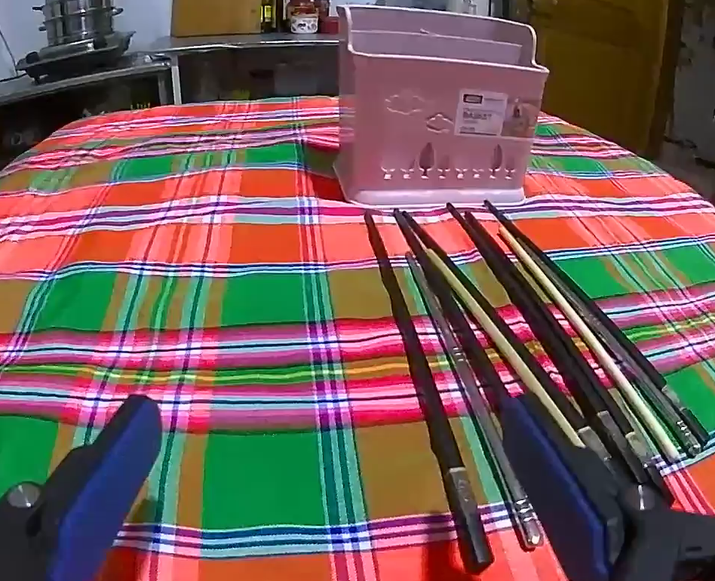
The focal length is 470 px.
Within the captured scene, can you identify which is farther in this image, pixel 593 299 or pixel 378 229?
pixel 378 229

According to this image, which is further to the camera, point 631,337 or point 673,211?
point 673,211

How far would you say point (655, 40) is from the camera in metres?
1.524

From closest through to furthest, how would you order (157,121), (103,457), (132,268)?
(103,457), (132,268), (157,121)

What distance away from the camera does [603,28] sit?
1.433 m

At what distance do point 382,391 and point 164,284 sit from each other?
13.4 cm

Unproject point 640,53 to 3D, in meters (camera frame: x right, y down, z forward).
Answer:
(1.250, -0.998, 1.544)

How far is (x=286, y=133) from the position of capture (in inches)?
17.18

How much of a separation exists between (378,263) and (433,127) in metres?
0.109

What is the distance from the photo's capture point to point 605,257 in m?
0.285

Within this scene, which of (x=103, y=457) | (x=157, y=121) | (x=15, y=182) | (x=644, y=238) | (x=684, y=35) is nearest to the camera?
(x=103, y=457)

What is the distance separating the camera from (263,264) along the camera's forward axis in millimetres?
263

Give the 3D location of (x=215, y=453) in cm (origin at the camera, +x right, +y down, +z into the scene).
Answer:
(-5.2, 6.1, 16.1)

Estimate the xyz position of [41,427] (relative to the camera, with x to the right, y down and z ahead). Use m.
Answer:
(-0.129, 0.059, 0.154)

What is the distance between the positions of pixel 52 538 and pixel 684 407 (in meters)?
0.238

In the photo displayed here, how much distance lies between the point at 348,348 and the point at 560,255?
6.49 inches

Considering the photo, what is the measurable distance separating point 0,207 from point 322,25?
142.1 cm

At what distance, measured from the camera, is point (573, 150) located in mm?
467

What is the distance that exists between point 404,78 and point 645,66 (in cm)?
200.2

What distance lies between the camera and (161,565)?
0.122 metres

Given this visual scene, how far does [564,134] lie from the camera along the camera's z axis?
1.673ft

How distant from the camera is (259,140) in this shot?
0.416 metres

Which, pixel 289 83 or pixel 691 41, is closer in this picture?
pixel 289 83
